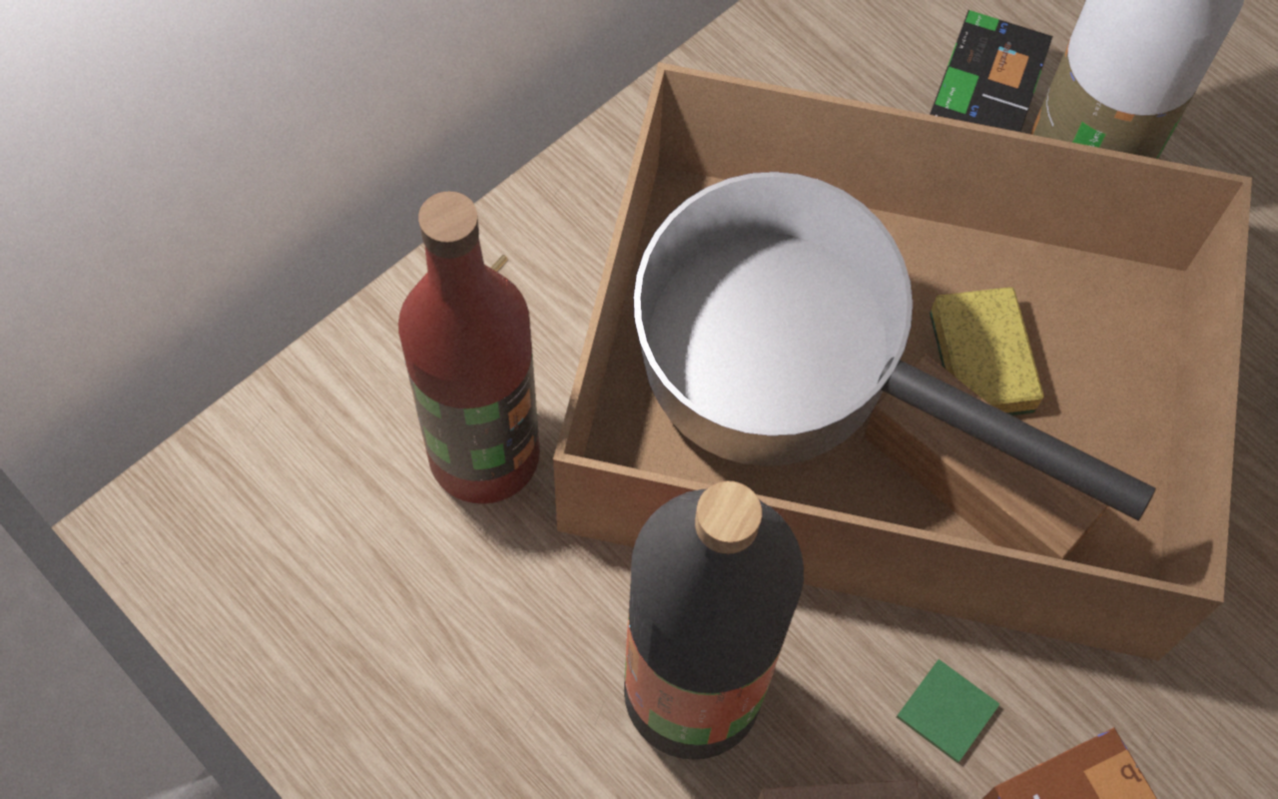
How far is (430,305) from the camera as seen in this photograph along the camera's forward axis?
892mm

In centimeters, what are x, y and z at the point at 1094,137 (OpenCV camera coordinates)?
(30.3, -17.4, 108.2)

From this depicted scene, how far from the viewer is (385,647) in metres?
1.044

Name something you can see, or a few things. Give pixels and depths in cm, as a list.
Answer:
- pot [807,335]: 108.8 cm
- block [982,477]: 104.6 cm

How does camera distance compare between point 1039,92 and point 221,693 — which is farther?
point 1039,92

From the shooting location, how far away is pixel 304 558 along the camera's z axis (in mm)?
1069

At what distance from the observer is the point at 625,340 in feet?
3.743

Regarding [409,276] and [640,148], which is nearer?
[640,148]

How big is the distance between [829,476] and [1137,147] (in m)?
0.300

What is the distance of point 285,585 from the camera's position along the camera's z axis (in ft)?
3.479

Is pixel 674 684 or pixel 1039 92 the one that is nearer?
pixel 674 684

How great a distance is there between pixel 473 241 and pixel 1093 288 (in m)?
0.527

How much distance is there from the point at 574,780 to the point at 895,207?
0.472 meters

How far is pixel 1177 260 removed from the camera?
1.166m

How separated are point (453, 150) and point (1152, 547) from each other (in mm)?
577

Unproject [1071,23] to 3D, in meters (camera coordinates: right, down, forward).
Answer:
(0.339, -0.294, 1.274)

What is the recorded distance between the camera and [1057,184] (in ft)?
3.663

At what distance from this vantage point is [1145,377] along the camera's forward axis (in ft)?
3.735
